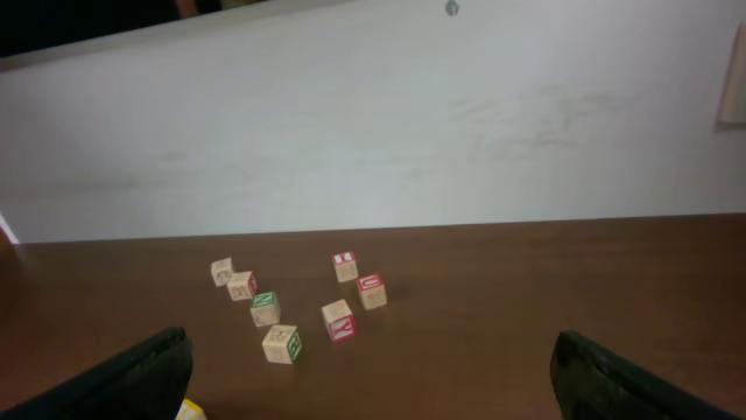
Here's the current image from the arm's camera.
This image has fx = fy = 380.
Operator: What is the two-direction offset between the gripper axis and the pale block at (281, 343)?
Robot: Move the gripper 9.7 centimeters to the left and 23.0 centimeters down.
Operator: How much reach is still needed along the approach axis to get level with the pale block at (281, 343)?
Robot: Around 23.7 centimeters forward.
